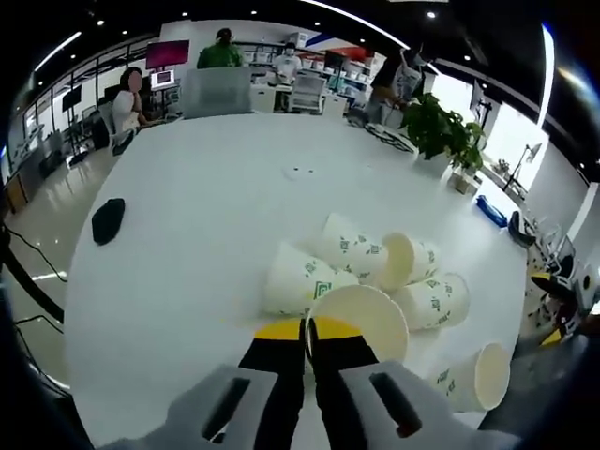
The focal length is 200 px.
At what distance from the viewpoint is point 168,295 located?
18.0 centimetres

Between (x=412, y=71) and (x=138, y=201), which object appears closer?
(x=138, y=201)

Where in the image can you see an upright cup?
(476, 377)

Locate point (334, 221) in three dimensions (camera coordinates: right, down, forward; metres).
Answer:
(0.032, -0.003, 0.215)

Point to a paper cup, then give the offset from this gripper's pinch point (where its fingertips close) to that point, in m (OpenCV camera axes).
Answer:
[361,319], offset (0.044, 0.018, 0.003)

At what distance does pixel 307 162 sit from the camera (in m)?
0.47

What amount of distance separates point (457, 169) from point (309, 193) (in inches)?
27.37

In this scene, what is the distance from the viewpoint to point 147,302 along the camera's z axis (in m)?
0.17

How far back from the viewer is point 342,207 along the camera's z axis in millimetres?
359

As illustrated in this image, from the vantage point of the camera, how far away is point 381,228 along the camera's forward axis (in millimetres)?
335

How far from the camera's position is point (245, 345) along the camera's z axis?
16.5cm

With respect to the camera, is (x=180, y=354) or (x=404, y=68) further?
(x=404, y=68)

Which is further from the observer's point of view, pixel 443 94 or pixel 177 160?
pixel 443 94

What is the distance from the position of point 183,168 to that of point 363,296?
0.44 metres

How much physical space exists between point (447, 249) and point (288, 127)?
661mm

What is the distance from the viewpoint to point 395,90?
3.743ft

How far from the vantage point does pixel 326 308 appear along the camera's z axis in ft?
0.42

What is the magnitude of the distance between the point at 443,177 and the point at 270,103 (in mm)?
2448

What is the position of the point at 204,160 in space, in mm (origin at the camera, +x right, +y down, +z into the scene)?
(-238, -152, 413)
